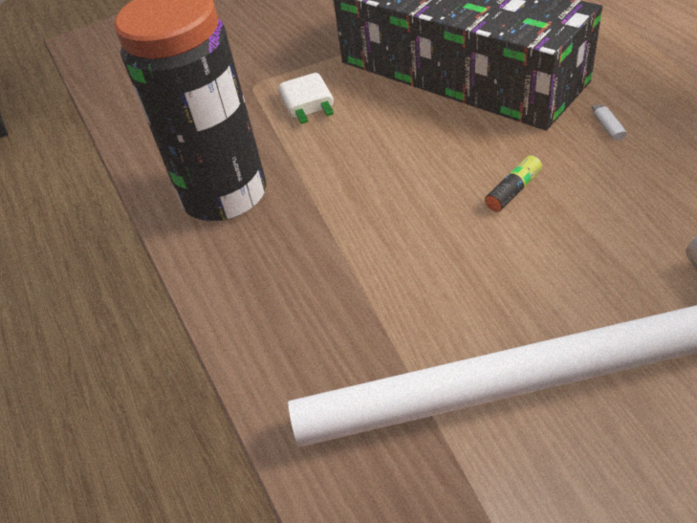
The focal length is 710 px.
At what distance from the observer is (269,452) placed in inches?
15.23

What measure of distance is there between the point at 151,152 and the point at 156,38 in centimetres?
19.0

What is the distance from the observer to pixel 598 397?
0.386m

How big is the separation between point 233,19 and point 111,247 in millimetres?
1121

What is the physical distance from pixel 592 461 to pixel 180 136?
308mm

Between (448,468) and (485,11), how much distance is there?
1.130 ft

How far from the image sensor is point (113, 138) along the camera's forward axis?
0.602 meters

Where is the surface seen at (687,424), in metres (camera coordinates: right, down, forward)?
(0.175, 0.085, 0.370)

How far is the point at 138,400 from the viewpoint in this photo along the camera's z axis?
4.617ft

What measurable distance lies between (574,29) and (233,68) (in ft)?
0.802

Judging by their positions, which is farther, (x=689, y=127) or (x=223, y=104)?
(x=689, y=127)

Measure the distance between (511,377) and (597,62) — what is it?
0.334 metres

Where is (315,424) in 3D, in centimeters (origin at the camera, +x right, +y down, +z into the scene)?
(-1.8, 8.5, 37.0)

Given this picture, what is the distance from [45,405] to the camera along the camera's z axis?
1424 mm

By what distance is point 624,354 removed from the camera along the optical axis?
1.240ft

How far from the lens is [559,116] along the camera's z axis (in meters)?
0.548

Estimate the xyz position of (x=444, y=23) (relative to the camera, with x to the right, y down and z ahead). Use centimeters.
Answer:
(7.2, -17.9, 53.4)

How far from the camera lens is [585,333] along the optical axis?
387 millimetres

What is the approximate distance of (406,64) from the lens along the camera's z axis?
0.585 meters
